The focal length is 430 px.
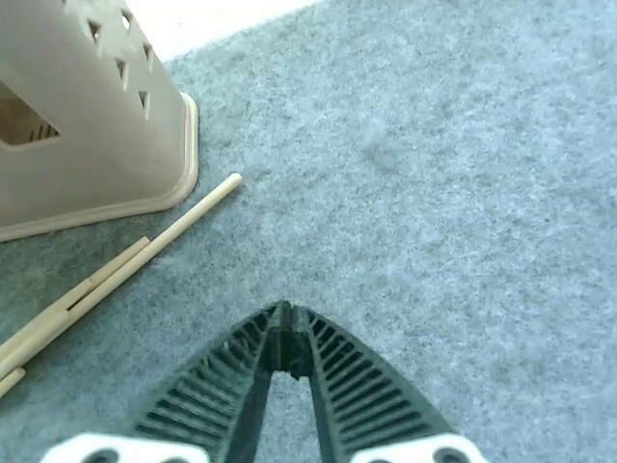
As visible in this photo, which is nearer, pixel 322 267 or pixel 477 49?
pixel 322 267

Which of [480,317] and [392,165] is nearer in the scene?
[480,317]

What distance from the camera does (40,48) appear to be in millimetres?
128

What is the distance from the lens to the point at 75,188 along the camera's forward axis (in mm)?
189

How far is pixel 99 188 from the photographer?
191 millimetres

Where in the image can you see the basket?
(87, 116)

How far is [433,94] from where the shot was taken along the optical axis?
0.702 feet

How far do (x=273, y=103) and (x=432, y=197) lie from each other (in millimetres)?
97

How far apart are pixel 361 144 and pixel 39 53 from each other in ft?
0.427

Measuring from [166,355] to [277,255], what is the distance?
60 millimetres

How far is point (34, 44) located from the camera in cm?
12.7

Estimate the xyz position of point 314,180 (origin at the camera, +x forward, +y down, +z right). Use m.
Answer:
(0.202, -0.024, -0.002)

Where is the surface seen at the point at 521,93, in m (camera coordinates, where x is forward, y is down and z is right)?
(0.206, -0.066, 0.095)

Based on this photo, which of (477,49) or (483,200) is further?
(477,49)

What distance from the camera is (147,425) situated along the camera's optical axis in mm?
75

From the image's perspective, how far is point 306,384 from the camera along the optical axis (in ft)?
0.536

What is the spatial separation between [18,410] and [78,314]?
4.3 cm

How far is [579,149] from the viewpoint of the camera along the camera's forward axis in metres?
0.188
